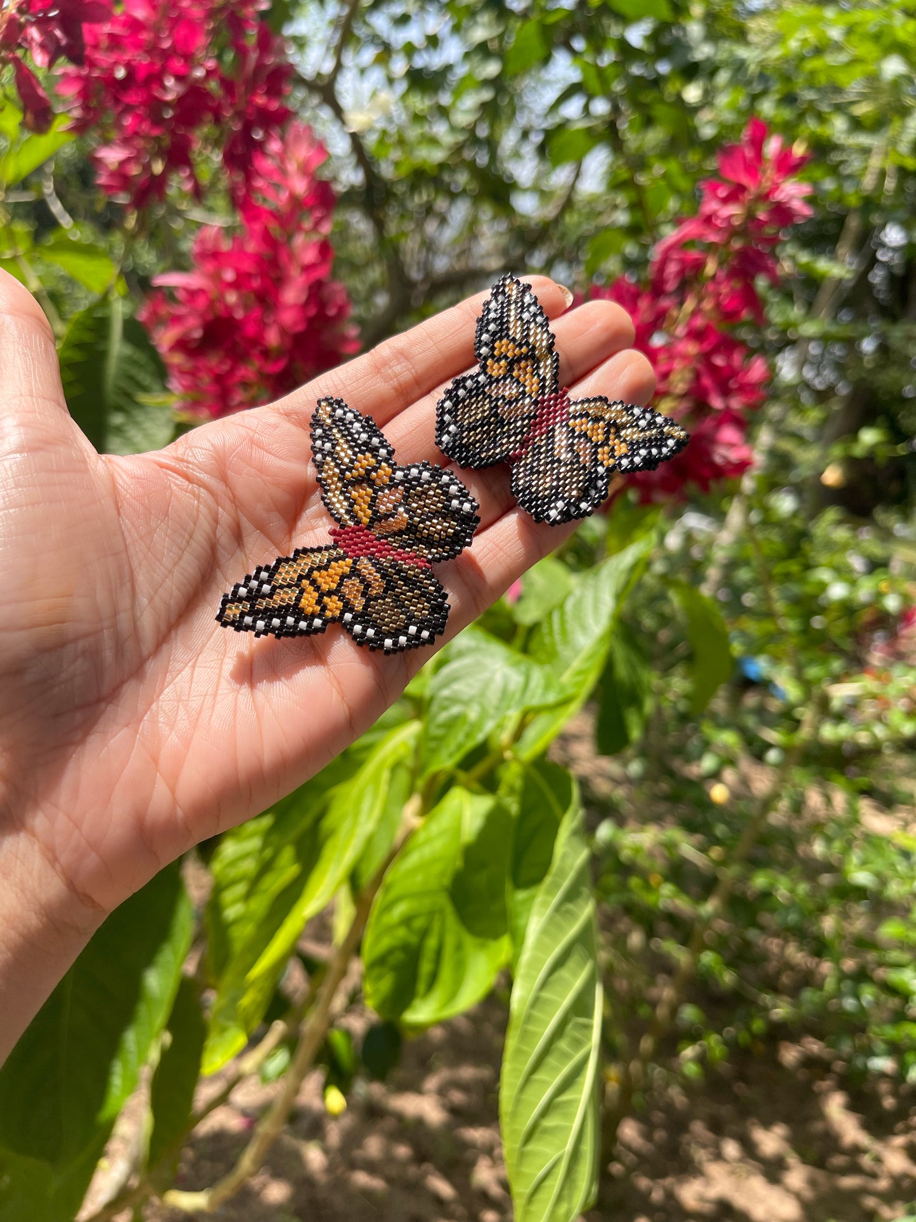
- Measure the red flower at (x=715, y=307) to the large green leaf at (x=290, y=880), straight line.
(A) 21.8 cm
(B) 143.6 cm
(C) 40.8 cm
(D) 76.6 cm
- (A)
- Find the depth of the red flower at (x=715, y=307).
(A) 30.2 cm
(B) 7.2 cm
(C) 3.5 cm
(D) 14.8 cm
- (A)
